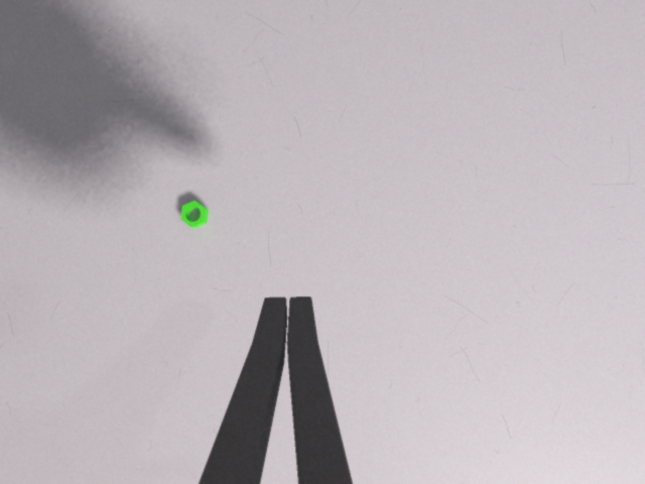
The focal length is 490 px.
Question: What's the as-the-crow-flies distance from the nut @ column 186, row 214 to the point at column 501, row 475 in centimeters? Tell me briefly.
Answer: Roughly 21.6 centimeters in a straight line.

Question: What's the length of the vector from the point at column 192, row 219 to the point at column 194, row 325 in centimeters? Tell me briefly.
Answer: ~5.8 centimeters

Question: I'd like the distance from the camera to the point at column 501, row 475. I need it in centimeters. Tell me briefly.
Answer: The camera is 25.2 centimeters from the point at column 501, row 475.

